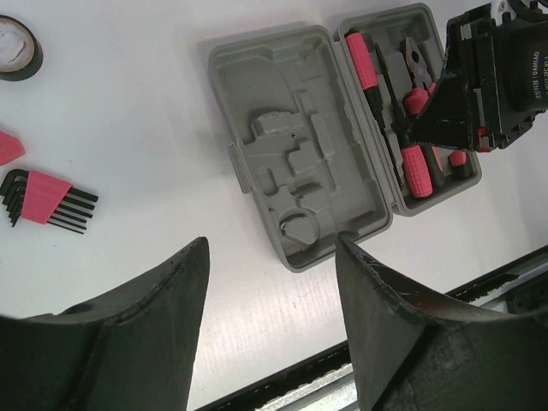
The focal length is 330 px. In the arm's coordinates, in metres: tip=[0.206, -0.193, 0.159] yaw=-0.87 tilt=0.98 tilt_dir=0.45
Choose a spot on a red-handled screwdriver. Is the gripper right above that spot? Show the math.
Red-handled screwdriver: at (360, 55)
Going straight down, the gripper lands at: (215, 237)
Gap right in the picture ≈ 0.133 m
Gap up in the picture ≈ 0.172 m
Picture right, in the arm's axes = (cos(yaw), sin(yaw)) = (cos(-0.87), sin(-0.87)) = (0.645, -0.764)
Picture up, in the arm's axes = (-sin(yaw), cos(yaw)) = (0.764, 0.645)
Move = gap right × picture right + gap up × picture up = 0.133 × (0.645, -0.764) + 0.172 × (0.764, 0.645) = (0.217, 0.009) m
Target = tip + move = (0.206, -0.193) + (0.217, 0.009) = (0.423, -0.184) m
Distance to move = √(0.217² + 0.009²) = 0.217 m
Lined up (within 0.02 m)? 0.217 ≥ 0.02, so no
